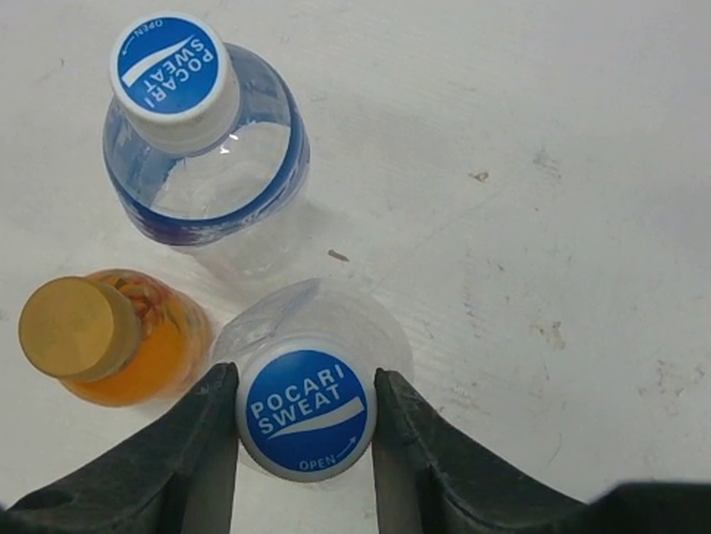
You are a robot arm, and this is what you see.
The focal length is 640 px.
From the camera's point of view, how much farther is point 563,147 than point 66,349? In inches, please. 5.7 inches
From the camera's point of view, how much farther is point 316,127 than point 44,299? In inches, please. 5.5 inches
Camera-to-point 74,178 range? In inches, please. 14.3 inches
